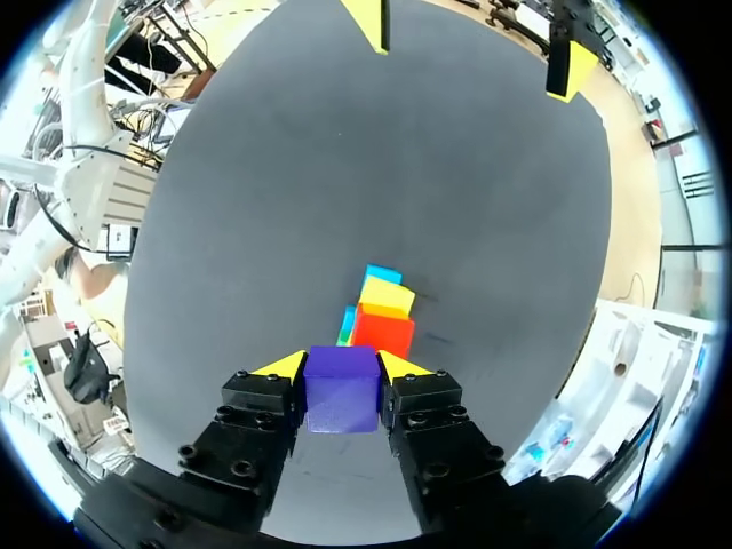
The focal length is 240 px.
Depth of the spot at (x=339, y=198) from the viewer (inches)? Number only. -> 9.3
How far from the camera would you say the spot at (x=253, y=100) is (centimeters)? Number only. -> 23.3
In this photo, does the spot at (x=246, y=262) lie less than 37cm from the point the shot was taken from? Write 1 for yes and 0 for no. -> 1
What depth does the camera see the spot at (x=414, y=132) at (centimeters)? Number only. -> 22.9
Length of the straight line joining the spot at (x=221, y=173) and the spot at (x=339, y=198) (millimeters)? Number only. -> 145
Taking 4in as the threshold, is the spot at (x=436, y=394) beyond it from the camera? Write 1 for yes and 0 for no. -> 0
